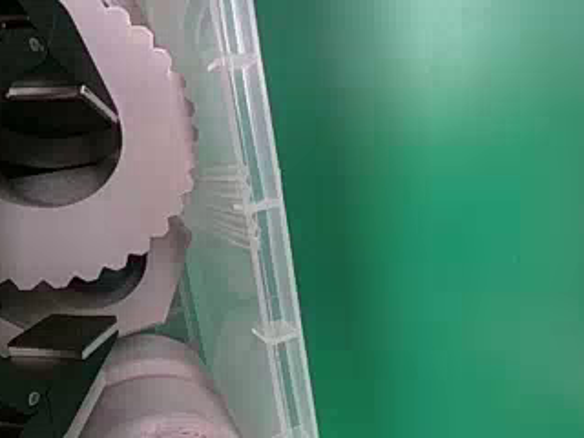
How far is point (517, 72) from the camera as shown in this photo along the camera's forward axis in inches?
15.11

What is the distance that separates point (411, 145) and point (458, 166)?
0.057 metres

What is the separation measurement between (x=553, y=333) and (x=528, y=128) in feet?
0.738

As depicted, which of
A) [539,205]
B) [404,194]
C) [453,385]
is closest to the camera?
[404,194]

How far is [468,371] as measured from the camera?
0.379 m

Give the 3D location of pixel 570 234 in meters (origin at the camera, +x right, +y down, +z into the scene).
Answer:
(0.304, 0.017, 0.423)

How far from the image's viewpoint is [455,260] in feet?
1.199

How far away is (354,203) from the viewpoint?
13.05 inches

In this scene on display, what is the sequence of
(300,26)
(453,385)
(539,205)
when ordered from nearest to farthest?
(300,26) → (453,385) → (539,205)

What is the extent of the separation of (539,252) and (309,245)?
0.258 m

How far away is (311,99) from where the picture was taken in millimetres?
321

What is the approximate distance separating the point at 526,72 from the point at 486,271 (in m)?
0.202

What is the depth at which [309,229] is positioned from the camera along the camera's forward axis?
33.1cm

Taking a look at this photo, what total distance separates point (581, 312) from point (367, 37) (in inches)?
15.24

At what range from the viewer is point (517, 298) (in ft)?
1.315

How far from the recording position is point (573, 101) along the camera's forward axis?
0.407 meters

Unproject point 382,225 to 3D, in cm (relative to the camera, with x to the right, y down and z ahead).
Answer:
(7.7, 0.6, 33.8)

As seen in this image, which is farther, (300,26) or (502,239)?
(502,239)

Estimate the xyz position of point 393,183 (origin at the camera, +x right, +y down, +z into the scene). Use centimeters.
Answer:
(8.7, -3.1, 33.8)

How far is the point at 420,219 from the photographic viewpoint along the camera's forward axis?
0.349 metres

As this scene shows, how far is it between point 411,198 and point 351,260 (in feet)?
0.251

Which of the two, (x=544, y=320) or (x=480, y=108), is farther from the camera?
(x=544, y=320)

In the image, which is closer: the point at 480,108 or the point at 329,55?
the point at 329,55
